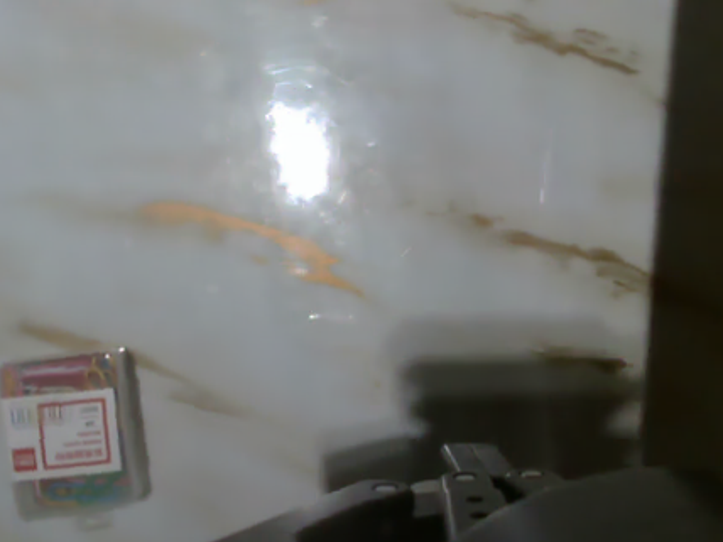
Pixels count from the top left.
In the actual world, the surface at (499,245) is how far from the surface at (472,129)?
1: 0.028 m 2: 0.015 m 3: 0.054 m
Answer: 3
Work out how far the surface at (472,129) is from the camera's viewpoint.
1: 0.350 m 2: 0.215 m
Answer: 1
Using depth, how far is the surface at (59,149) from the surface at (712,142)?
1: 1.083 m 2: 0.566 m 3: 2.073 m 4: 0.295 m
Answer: 4
